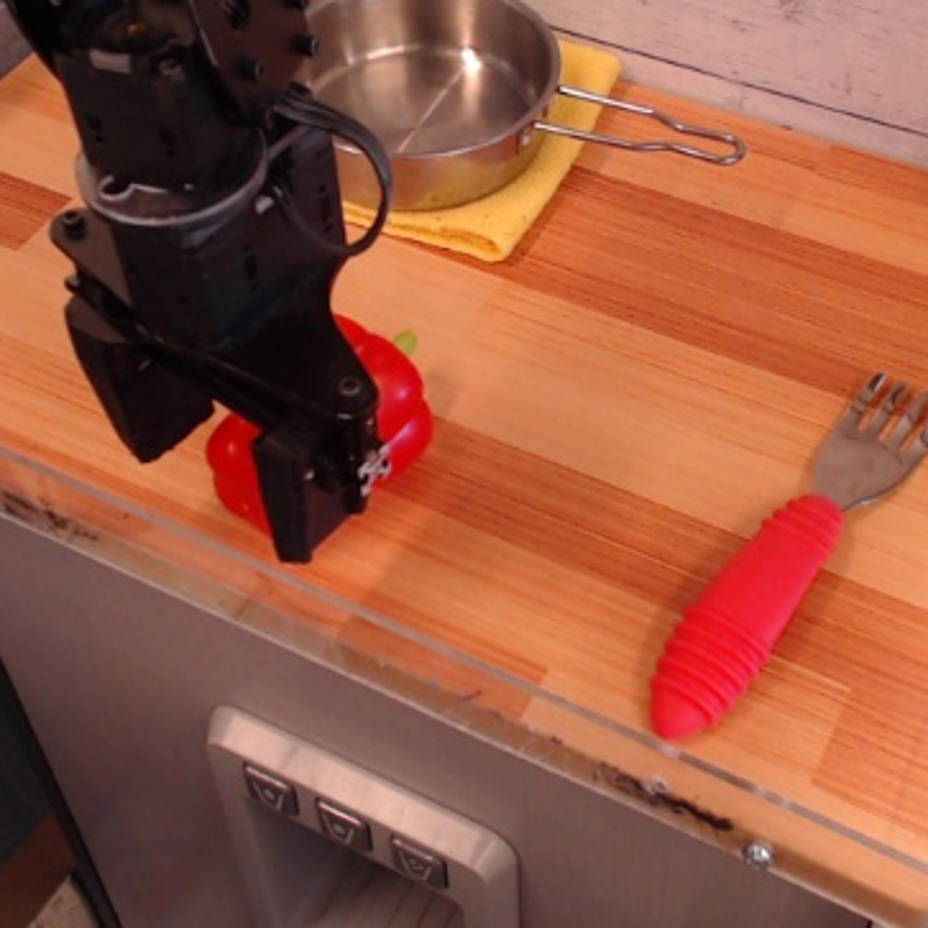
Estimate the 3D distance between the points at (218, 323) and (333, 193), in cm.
4.0
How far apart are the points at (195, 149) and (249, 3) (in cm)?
3.1
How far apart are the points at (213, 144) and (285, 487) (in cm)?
8.5
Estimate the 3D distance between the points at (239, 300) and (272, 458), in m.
0.04
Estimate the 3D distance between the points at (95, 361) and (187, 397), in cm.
3.5
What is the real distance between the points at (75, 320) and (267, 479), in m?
0.07
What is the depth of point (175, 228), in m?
0.32
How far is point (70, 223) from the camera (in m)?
0.38
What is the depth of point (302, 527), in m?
0.37
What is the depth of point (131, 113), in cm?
30.6
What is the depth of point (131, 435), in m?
0.40
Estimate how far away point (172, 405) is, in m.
0.41
